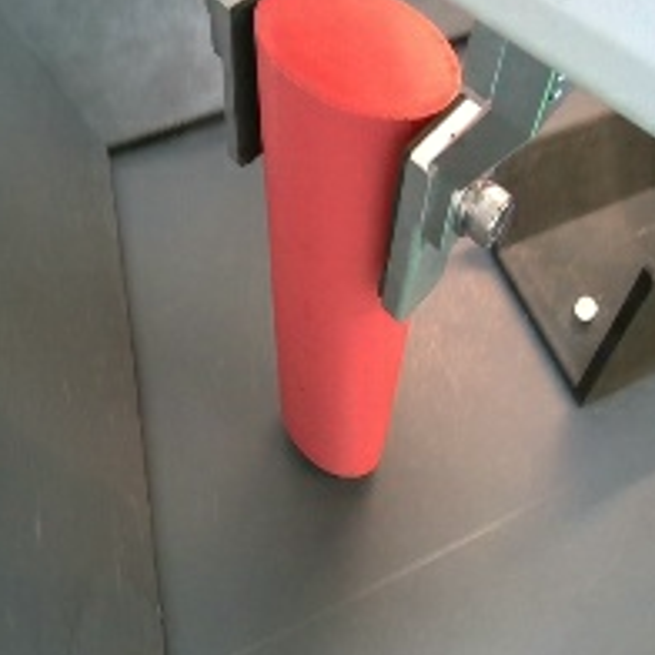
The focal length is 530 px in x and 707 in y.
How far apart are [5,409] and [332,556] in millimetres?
142

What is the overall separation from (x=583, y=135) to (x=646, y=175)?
5.0 centimetres

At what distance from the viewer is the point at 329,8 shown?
147mm

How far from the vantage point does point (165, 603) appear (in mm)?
221

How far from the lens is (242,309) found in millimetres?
289

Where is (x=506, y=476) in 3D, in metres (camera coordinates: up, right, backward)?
(-0.052, 0.083, -0.249)

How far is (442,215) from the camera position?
12.3cm

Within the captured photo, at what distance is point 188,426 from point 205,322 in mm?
48

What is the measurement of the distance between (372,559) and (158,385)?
0.125 metres

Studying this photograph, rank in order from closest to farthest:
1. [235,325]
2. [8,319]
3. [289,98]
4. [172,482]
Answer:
[289,98]
[8,319]
[172,482]
[235,325]

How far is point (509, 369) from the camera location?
275mm

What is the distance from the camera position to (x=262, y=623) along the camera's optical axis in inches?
8.60

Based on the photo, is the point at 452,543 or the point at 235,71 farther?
the point at 452,543

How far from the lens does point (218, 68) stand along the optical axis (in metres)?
0.351

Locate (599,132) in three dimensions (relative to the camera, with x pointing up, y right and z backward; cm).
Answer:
(8.5, 15.6, -30.7)

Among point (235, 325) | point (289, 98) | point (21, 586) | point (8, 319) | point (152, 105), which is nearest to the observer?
point (289, 98)

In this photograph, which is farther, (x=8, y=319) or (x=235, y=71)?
(x=8, y=319)

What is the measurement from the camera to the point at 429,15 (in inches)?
15.03

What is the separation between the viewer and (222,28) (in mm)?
139

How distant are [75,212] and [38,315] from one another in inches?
2.74

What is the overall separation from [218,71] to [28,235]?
6.30 inches

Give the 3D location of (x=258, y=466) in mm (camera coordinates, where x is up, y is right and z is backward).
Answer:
(-50, -33, -249)

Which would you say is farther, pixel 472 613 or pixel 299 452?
pixel 299 452
